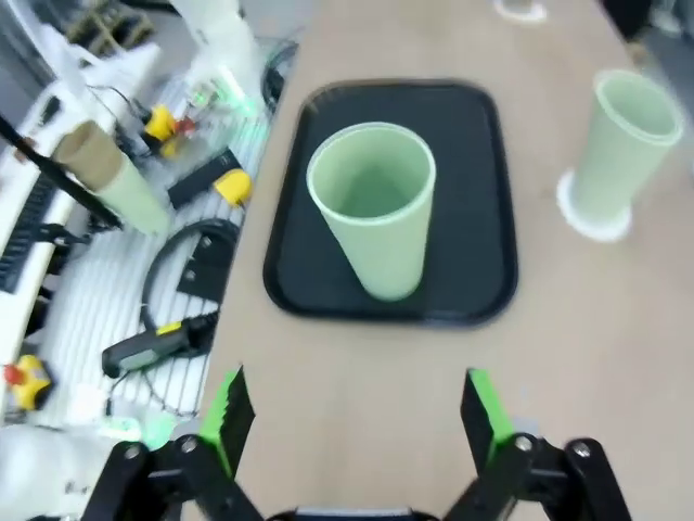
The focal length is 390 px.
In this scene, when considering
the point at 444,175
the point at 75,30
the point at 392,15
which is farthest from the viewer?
the point at 75,30

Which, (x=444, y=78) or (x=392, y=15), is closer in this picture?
(x=444, y=78)

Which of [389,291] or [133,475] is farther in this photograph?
[389,291]

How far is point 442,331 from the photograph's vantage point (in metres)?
0.37

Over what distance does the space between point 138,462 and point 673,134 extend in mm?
396

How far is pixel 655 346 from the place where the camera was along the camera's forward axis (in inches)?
12.38

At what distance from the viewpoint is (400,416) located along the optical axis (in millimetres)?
341

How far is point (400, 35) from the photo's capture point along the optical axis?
57.5cm

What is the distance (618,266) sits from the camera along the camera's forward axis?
0.36 metres

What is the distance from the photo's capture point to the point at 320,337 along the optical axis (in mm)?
387

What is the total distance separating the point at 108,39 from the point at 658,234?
3.20 m

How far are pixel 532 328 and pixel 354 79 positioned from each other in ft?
1.40

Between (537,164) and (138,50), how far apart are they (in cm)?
110.2

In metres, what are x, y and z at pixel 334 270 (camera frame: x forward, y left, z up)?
(0.412, 0.019, -0.001)

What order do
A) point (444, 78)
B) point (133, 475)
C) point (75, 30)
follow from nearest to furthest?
1. point (133, 475)
2. point (444, 78)
3. point (75, 30)

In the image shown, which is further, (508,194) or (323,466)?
(508,194)

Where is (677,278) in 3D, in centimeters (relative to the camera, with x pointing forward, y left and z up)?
(33.6, -36.7, -0.9)

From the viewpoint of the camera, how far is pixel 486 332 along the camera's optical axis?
1.178ft

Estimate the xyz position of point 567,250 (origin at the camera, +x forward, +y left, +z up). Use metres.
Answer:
(0.378, -0.230, 0.021)

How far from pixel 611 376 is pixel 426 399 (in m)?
0.19

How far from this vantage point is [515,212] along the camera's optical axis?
40.6 cm

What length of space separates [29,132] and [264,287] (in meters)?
1.14

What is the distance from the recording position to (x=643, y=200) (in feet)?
1.25
